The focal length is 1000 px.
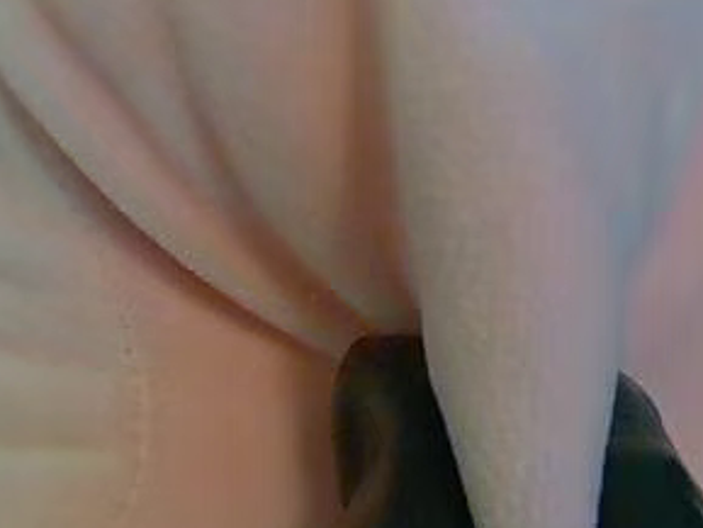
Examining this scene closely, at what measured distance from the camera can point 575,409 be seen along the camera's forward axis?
0.066m

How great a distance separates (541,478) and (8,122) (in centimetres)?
8.7

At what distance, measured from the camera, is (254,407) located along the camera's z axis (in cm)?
10.9

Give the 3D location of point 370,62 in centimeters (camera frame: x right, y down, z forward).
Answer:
(0.2, -1.7, 8.4)

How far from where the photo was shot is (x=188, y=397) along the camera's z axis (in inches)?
4.38

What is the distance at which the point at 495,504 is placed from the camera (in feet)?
0.211

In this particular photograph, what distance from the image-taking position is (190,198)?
0.347 feet

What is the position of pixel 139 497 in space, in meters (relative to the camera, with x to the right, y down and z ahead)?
(-0.022, 0.025, 0.108)

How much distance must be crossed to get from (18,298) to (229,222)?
0.035 meters

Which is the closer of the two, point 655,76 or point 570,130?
point 570,130

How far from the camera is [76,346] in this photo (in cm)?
11.8

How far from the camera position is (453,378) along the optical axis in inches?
2.69

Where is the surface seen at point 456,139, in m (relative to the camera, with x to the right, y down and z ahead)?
(0.008, -0.009, 0.072)

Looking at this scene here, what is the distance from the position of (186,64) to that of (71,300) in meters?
0.035

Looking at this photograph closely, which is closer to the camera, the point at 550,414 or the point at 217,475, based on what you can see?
the point at 550,414

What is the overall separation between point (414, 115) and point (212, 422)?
0.049 metres

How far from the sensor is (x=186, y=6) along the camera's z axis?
98 mm

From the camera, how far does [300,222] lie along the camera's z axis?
9.7 cm

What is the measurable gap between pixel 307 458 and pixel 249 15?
1.75 inches

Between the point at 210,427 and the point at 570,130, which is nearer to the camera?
the point at 570,130
